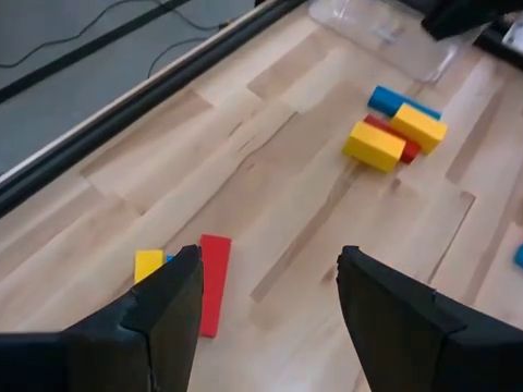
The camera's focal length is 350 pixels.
Horizontal direction for moving the red block @ (216, 245) to the yellow block @ (373, 146)? (left/right)

right

For the red block @ (216, 245) to reach the yellow block @ (373, 146), which vertical direction in the image does it need to move?

up

Does moving the gripper forward 50 cm result in the fingertips passing the red block @ (216, 245)? (Y/N)

Y

Will the fingertips stop short of the yellow block @ (373, 146) if the gripper is pushed forward 60 cm? (Y/N)

N

